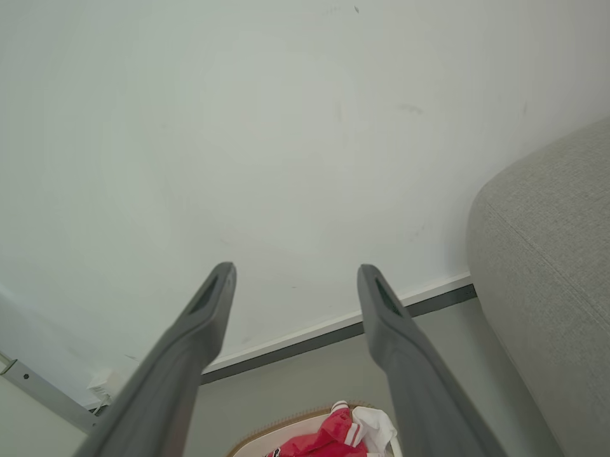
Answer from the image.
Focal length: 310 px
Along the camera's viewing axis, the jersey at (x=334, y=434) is 0.406 metres out.
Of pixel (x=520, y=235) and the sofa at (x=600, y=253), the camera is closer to the sofa at (x=600, y=253).
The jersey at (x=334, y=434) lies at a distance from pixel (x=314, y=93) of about 0.512 metres.
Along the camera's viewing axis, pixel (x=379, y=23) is 0.463 metres out.
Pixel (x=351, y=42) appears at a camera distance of 0.475 metres.
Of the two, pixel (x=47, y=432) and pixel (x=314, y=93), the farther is pixel (x=47, y=432).
